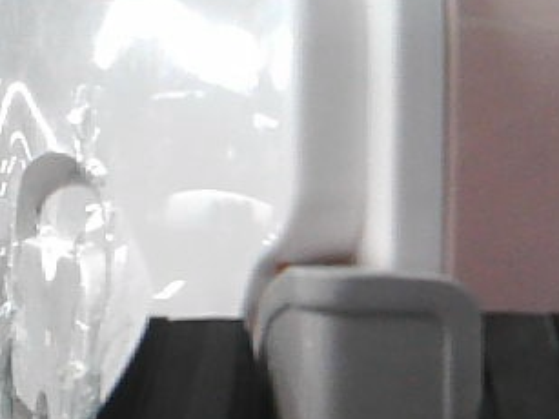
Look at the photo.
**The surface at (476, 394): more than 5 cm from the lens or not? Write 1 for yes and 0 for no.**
1

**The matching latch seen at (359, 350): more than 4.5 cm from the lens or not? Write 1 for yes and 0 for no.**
1

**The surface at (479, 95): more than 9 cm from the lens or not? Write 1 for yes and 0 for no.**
1

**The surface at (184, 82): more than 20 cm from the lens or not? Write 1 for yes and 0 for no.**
0

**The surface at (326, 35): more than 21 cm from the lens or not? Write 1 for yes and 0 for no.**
0

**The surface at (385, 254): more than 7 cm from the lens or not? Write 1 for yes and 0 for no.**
1

